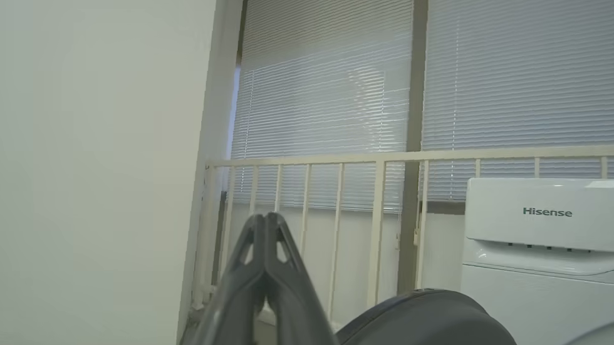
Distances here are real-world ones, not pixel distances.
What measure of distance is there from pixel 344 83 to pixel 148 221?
3.118 feet

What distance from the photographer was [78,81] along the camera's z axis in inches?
42.41

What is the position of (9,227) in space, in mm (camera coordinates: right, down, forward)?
(-1090, 205, 986)

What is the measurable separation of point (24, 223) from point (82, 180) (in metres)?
0.26

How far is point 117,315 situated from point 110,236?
305mm

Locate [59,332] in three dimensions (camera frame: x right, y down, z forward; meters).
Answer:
(-0.918, 0.601, 1.026)

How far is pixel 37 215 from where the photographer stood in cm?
101.9

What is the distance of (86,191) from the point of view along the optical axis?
107.8 cm

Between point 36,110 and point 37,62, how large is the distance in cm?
18.4

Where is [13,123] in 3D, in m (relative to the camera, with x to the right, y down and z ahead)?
(-1.085, -0.184, 0.996)

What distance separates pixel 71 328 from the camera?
1.04 m

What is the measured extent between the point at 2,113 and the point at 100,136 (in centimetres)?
35.4

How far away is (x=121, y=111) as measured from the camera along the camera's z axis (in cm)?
113.3

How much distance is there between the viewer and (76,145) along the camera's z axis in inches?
42.10

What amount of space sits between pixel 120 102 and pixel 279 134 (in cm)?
66.0

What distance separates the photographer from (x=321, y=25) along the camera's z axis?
129.2 cm

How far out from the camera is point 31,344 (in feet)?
3.26

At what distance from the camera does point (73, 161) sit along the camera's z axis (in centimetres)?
106.5
